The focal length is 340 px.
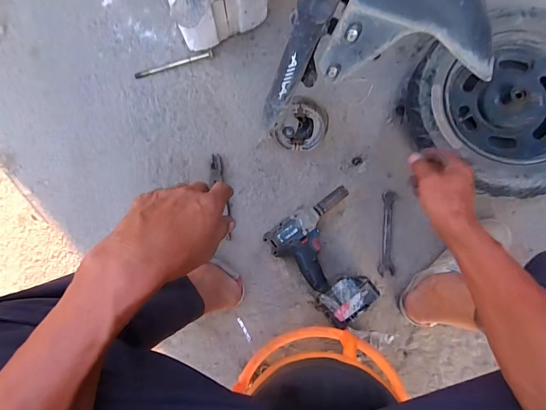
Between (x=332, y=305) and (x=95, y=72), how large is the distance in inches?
30.35

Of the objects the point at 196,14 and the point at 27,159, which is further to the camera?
the point at 27,159

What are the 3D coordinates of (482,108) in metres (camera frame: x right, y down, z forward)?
(0.427, -0.196, 0.725)

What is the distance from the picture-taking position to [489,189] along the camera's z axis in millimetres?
690

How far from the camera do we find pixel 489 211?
746mm

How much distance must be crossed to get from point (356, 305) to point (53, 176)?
2.461 ft

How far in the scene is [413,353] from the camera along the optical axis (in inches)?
28.22

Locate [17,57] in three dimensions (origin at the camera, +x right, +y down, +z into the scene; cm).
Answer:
(-65.2, -37.5, 83.7)

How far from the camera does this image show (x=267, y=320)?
0.73 m

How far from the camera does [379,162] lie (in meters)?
0.78

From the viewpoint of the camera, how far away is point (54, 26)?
33.07 inches

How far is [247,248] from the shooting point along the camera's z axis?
0.76 meters

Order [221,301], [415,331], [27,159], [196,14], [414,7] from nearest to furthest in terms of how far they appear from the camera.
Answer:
1. [414,7]
2. [196,14]
3. [221,301]
4. [415,331]
5. [27,159]

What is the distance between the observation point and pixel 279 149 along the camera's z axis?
0.78 metres

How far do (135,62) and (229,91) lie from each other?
0.790 feet

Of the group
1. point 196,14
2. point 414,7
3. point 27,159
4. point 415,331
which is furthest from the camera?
point 27,159

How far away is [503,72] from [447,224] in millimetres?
494

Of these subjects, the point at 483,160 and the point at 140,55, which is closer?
the point at 483,160

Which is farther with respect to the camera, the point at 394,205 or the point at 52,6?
the point at 52,6

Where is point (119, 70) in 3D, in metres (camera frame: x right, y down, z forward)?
(-0.371, -0.323, 0.806)

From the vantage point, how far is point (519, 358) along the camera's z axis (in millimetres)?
332

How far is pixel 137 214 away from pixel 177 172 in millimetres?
518

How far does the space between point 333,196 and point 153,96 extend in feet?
1.59
